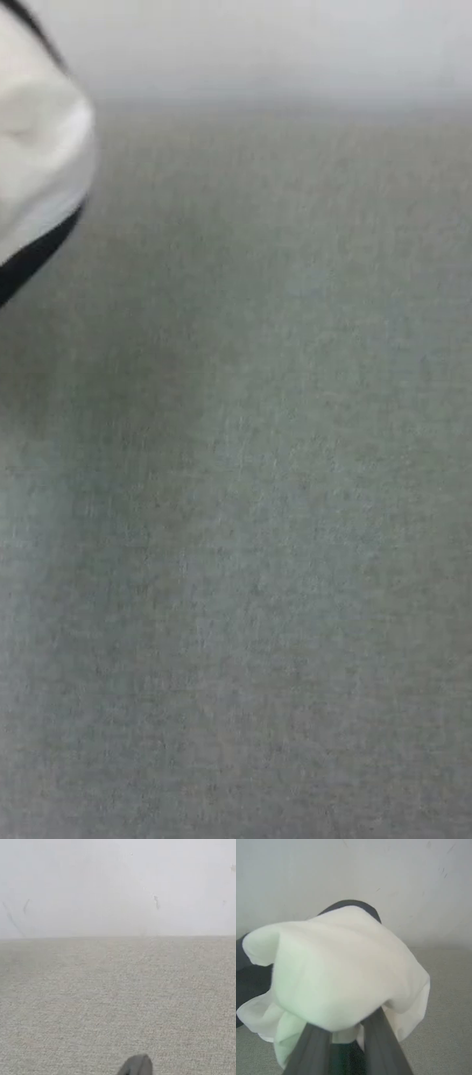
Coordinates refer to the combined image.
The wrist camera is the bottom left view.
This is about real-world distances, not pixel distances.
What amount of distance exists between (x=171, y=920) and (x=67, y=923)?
0.183m

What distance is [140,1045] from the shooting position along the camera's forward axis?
26.0 cm

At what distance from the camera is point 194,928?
2.022 ft

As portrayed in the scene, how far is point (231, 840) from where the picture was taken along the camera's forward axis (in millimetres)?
534

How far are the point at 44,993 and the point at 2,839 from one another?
39.8 centimetres

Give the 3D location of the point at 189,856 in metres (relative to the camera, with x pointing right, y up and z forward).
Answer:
(0.101, 0.143, 0.571)

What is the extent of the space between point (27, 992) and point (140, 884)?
1.024ft

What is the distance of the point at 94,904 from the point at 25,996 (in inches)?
13.28

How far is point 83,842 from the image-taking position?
0.628 m

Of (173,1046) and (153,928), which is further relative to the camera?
(153,928)

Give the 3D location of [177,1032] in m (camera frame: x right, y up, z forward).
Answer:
(0.039, -0.052, 0.264)

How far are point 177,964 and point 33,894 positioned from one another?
401mm

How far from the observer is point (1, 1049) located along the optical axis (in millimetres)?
294

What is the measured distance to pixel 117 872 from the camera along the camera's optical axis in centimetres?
63.0

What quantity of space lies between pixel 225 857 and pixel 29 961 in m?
0.299

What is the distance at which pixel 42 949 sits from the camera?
0.482 meters

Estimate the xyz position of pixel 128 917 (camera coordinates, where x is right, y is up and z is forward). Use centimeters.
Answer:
(1.9, 6.2, 66.0)

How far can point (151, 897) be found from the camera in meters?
0.625

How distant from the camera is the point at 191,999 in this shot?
299 millimetres
